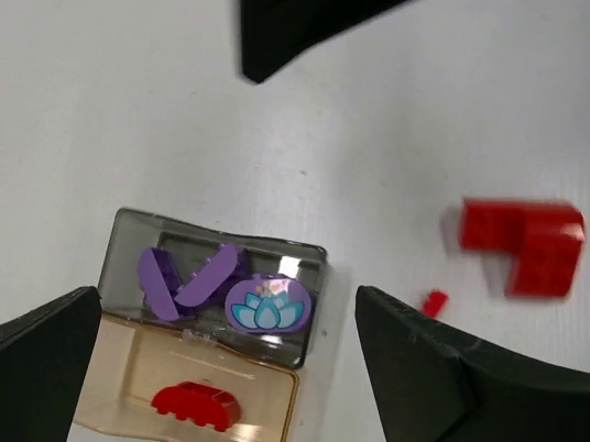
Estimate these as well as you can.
| TCP advance needed to reach the L-shaped red brick | 8.6 cm |
| the L-shaped red brick left or right of hand | Right |
